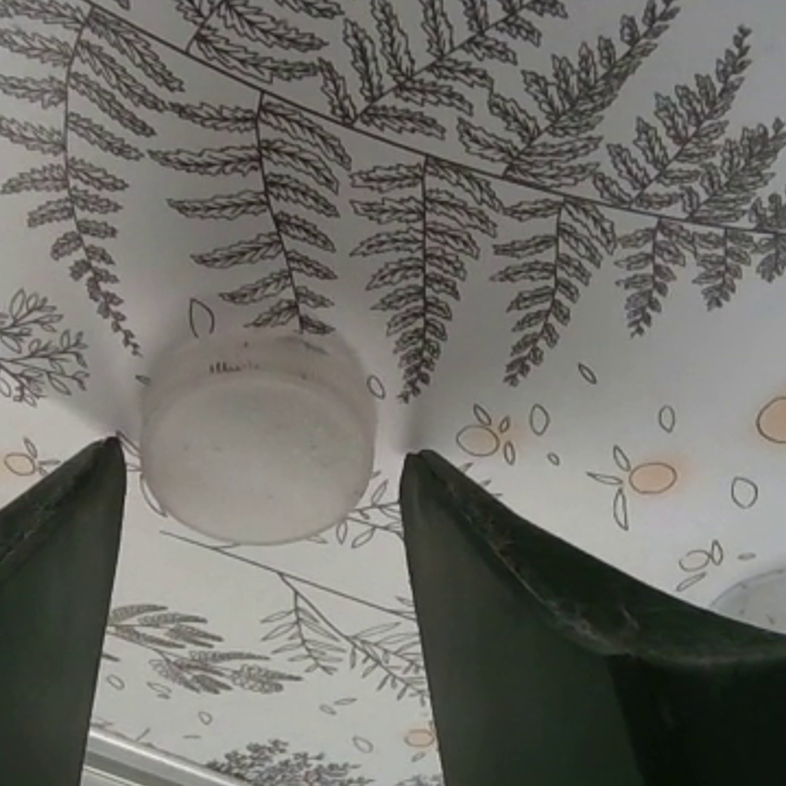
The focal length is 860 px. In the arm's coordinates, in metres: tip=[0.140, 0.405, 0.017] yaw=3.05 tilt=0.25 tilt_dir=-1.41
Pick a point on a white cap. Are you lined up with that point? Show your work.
White cap: pixel (258, 437)
Going straight down, the gripper lands at: (258, 460)
Gap right in the picture: about 0.001 m
Gap up in the picture: about 0.009 m
Picture right, in the arm's axes = (cos(yaw), sin(yaw)) = (cos(3.05), sin(3.05)) = (-0.996, 0.091)
Picture up, in the arm's axes = (-sin(yaw), cos(yaw)) = (-0.091, -0.996)
Move = gap right * picture right + gap up * picture up = 0.001 * (-0.996, 0.091) + 0.009 * (-0.091, -0.996) = (-0.002, -0.009) m
Target = tip + move = (0.140, 0.405) + (-0.002, -0.009) = (0.138, 0.396) m
Distance to move = sqrt((-0.002)^2 + (-0.009)^2) = 0.009 m
Lined up (within 0.02 m)? 0.009 < 0.02, so yes
